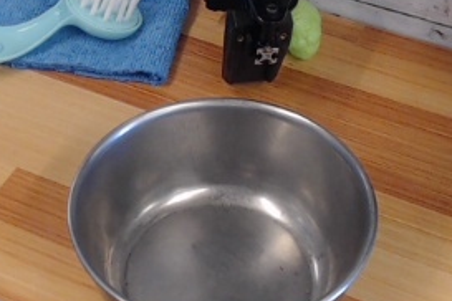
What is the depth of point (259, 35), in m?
0.456
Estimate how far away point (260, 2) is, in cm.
44.4
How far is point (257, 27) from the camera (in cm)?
45.6
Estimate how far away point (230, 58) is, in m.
0.476
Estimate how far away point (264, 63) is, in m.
0.492
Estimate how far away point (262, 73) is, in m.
0.497
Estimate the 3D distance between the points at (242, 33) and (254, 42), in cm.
0.9
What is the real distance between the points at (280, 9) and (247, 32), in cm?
2.2
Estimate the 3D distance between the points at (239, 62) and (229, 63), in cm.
1.1
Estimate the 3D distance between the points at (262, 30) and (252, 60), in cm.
3.2
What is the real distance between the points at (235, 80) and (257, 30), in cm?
4.0
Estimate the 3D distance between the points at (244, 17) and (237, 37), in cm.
1.0
